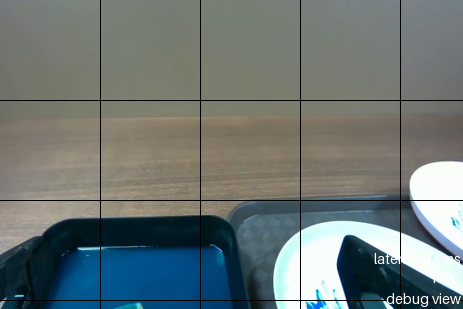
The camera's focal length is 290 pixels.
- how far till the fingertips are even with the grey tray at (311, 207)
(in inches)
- about 8.6 inches
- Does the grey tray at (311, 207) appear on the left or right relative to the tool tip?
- right
